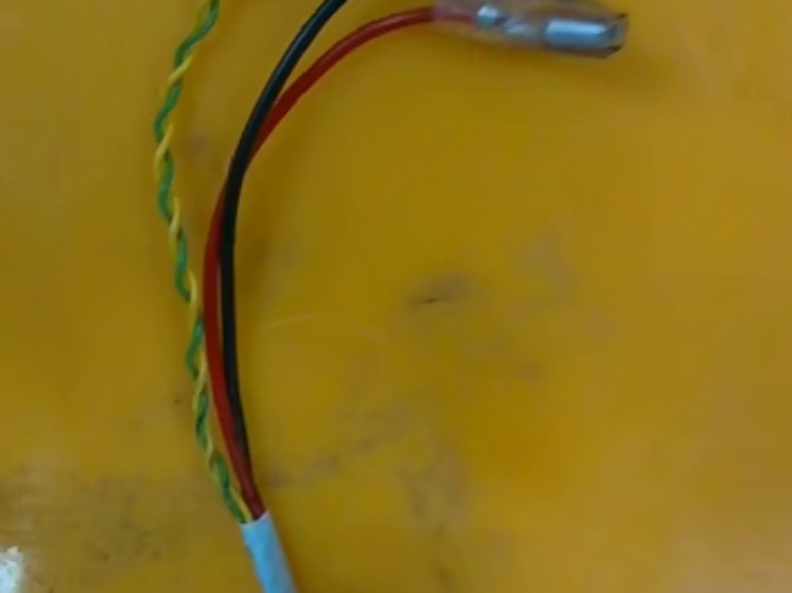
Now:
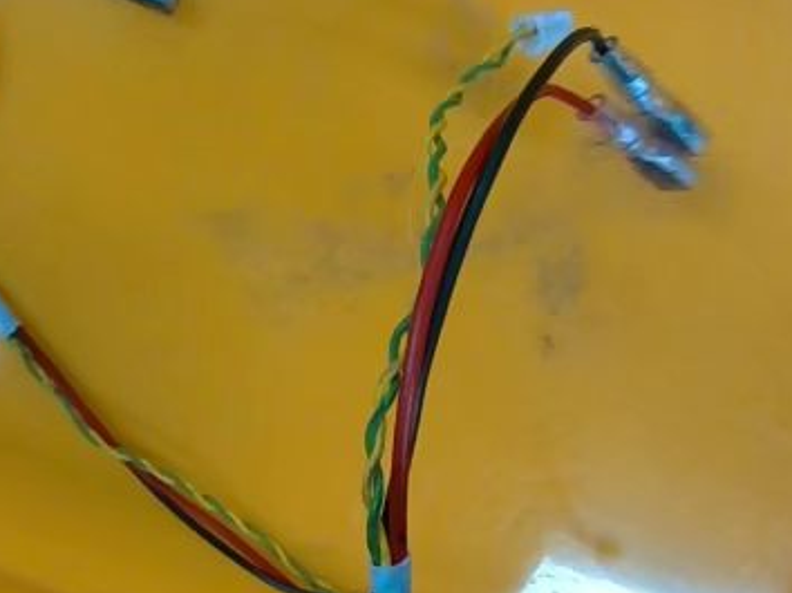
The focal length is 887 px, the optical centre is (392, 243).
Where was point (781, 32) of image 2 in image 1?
[638, 99]
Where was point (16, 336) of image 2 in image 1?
out of view
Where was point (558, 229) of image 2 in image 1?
[414, 423]
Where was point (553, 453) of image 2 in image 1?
out of view
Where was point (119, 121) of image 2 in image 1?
out of view
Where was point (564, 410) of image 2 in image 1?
out of view
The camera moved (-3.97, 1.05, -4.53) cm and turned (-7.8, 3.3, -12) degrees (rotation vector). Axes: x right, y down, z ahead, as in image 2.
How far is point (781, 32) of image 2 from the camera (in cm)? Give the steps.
Match in image 1: (638, 99)
Lens distortion: small
Corrected for the turn = (638, 99) rotated by (7.8, -3.3, 12) degrees = (627, 26)
Disparity in x = 627 - 781 = -154 px
Pixels from centre = 627 - 392 = 235 px
Depth = (focal length * move right - pixels from centre * move ahead) / disparity = (887 * (-3.97) - 235 * (-4.53)) / (-154) = (-3521.39 - (-1064.55)) / (-154) = -2456.84 / (-154) = 16.0 cm
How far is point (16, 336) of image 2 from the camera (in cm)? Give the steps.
Match in image 1: out of view, so can't triangulate
Depth ≈ 18.5 cm
